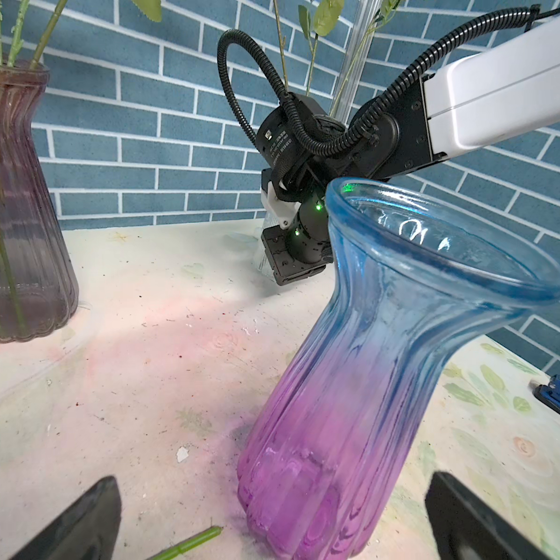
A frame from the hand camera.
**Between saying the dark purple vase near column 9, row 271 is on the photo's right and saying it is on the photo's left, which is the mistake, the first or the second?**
The first

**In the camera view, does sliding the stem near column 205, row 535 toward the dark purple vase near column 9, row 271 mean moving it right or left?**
Left

